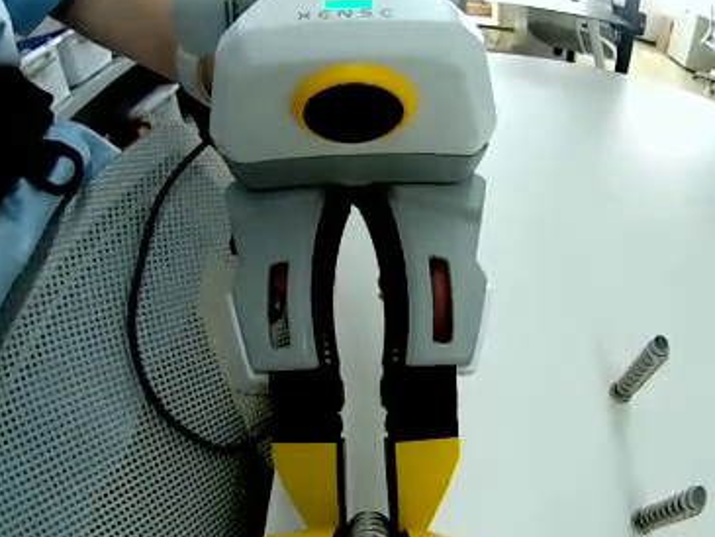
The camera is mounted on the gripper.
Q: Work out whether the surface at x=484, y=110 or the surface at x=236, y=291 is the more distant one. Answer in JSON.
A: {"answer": "surface at x=236, y=291"}
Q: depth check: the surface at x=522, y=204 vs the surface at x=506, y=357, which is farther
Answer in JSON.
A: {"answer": "surface at x=522, y=204"}
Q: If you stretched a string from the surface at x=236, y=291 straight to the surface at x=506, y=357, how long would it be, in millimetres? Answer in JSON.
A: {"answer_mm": 187}
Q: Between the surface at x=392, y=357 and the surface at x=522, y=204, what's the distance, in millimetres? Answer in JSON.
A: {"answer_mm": 274}
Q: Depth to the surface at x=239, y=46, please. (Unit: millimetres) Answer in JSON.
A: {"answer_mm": 73}
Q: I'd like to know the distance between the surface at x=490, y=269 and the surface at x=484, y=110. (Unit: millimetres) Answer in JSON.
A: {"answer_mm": 222}
